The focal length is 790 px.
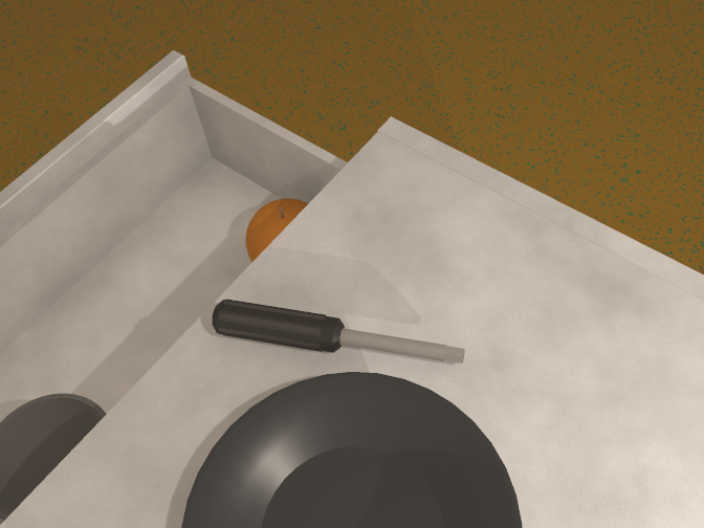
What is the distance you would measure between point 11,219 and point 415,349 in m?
0.309

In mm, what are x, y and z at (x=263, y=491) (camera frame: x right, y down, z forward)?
(-44, 114, 395)

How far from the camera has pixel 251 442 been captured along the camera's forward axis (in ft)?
1.312

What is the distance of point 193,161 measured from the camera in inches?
26.49

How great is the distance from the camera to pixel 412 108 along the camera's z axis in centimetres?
125.0

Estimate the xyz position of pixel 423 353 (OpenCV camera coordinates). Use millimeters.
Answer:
(39, 48, 423)

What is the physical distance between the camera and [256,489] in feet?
1.292

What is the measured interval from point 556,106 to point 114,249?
32.20 inches

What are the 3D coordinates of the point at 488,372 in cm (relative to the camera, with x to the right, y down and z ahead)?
(7.5, 5.9, 42.9)

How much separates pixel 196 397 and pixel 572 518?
0.206 meters

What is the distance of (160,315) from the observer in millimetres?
606

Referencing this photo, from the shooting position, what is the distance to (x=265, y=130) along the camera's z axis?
1.946 feet

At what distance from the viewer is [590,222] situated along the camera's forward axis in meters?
0.478

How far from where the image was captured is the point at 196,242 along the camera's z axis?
2.106 feet

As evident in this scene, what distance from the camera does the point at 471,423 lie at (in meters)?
0.393
